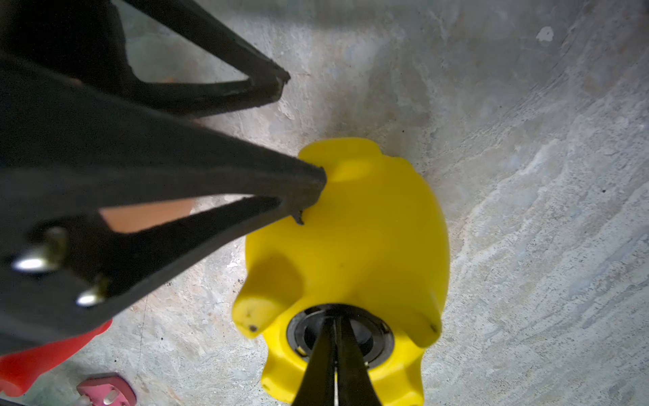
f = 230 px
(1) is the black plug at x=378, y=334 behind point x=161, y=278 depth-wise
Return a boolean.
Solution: True
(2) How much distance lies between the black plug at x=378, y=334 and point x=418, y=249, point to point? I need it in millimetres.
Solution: 36 mm
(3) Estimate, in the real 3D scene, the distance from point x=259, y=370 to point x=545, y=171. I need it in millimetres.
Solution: 312 mm
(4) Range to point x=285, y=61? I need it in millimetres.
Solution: 159 mm
